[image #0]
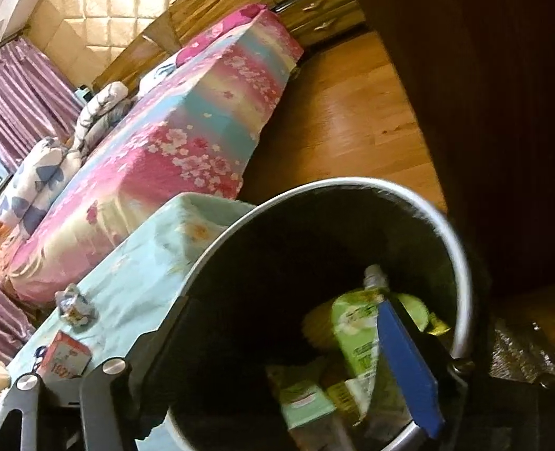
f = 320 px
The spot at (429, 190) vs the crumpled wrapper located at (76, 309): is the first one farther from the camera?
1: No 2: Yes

2

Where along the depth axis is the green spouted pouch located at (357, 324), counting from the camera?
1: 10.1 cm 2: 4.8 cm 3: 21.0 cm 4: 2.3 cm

3

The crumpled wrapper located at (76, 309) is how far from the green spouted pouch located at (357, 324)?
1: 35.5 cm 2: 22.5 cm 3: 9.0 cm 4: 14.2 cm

1

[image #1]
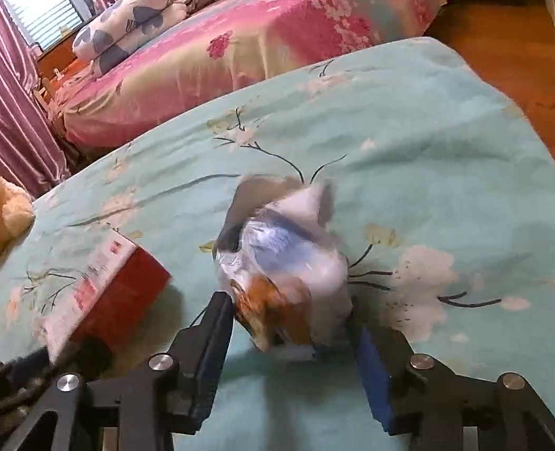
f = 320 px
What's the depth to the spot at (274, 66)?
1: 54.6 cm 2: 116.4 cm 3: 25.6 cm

1

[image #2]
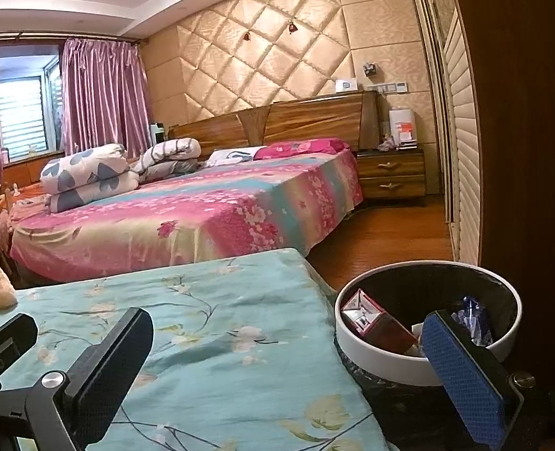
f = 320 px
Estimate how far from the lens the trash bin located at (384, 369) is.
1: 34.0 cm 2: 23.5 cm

2

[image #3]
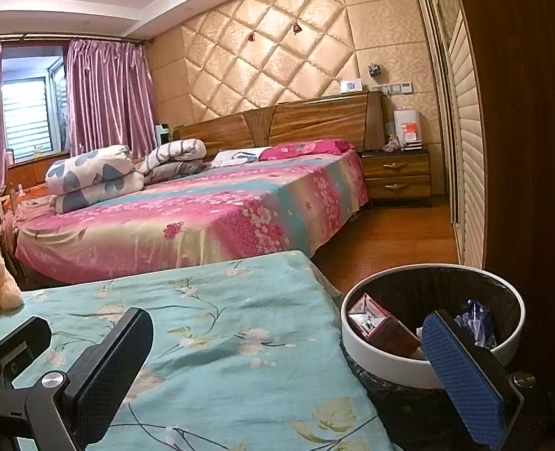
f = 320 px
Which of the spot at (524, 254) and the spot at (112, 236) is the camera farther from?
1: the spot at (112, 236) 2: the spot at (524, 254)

1

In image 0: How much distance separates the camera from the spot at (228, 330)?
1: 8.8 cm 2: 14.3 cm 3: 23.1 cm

3

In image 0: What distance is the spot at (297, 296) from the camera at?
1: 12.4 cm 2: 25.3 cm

2

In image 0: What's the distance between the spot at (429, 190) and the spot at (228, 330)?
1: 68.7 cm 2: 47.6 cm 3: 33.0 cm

1

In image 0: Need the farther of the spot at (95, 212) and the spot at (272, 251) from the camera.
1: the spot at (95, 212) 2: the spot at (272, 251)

1

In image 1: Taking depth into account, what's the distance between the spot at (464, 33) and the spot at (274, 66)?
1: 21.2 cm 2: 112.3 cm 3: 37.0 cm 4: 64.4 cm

2

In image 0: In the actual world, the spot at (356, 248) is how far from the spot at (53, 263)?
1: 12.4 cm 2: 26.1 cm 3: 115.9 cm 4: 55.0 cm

3

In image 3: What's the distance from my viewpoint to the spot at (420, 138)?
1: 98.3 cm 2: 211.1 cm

2

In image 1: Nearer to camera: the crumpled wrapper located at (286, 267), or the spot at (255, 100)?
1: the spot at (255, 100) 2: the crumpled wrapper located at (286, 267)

2

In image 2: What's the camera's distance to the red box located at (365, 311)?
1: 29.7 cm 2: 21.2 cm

1

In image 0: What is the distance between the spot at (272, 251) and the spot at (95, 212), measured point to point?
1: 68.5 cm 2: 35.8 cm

1

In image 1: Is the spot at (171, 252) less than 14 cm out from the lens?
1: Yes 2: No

2

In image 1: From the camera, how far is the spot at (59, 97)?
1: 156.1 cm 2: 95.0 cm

1

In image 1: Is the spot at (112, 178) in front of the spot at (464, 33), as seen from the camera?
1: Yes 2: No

1

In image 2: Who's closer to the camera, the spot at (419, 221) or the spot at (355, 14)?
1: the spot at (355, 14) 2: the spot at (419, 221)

2

